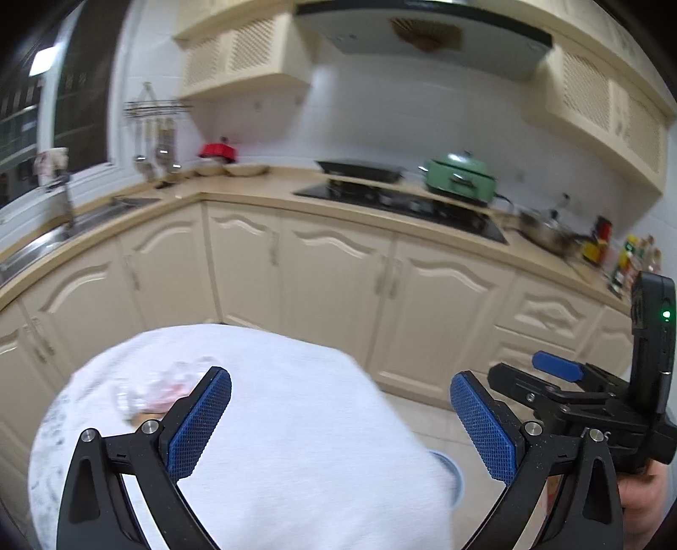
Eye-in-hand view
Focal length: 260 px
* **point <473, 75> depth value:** 86.0 centimetres.
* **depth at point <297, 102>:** 117.2 centimetres.
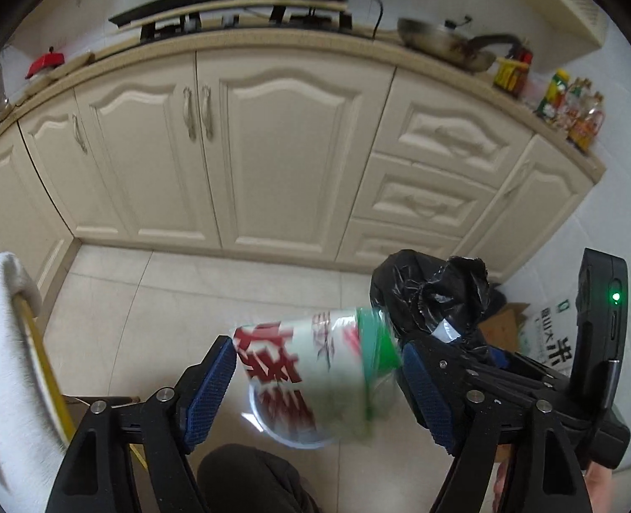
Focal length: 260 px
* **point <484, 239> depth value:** 75.6 centimetres.
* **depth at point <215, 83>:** 42.3 centimetres.
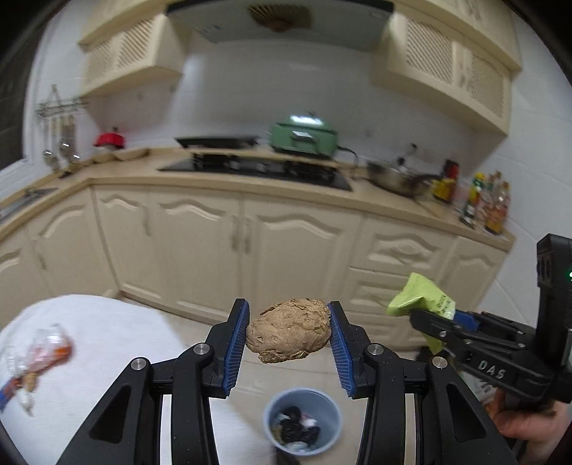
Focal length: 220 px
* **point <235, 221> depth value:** 76.7 centimetres.
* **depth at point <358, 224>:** 72.6 centimetres.
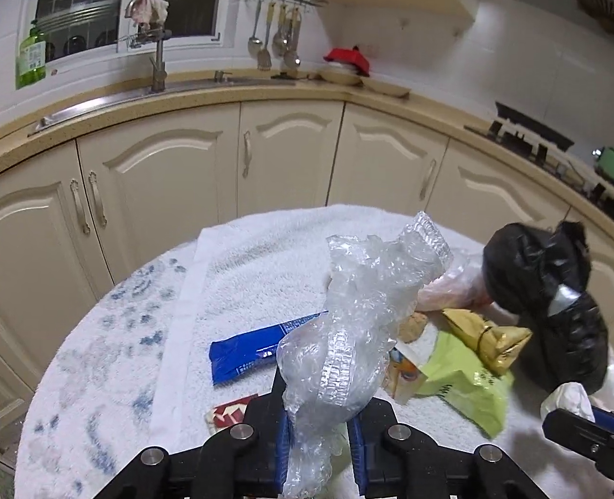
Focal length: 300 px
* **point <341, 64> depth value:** 123.1 centimetres.
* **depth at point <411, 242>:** 9.0 centimetres.
